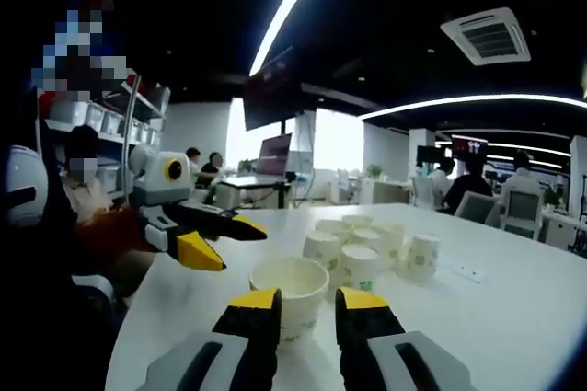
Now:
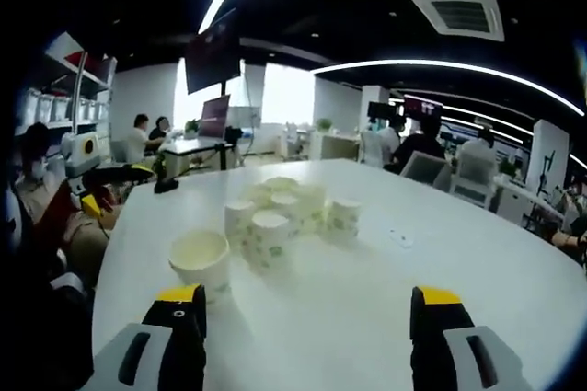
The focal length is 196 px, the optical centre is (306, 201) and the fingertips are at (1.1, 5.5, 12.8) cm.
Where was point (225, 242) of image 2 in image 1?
[324, 271]
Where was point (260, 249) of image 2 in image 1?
[350, 283]
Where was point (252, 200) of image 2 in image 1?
[335, 233]
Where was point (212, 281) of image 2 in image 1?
[304, 313]
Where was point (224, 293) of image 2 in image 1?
[310, 328]
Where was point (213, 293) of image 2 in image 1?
[300, 328]
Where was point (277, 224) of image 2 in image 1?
[369, 256]
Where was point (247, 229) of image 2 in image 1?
[329, 264]
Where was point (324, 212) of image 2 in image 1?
[402, 251]
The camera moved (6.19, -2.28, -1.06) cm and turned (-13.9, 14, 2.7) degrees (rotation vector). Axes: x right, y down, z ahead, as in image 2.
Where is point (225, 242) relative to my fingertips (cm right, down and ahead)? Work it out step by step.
Match in image 1: (324, 271)
Lens distortion: too large to triangulate
Depth by eye ≈ 19.9 cm
Right of the camera ≈ -8.9 cm
Down from the camera ≈ 4.5 cm
From the fingertips = (right, down, depth) - fingertips = (-8.9, 4.5, 19.9) - (1.1, 5.5, 12.8) = (-10.0, -1.0, 7.1) cm
Between the fingers? no
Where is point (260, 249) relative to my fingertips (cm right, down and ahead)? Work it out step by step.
Match in image 1: (350, 283)
Lens distortion: too large to triangulate
Depth by eye ≈ 25.9 cm
Right of the camera ≈ -6.3 cm
Down from the camera ≈ 6.7 cm
From the fingertips = (right, down, depth) - fingertips = (-6.3, 6.7, 25.9) - (1.1, 5.5, 12.8) = (-7.4, 1.2, 13.1) cm
Between the fingers? no
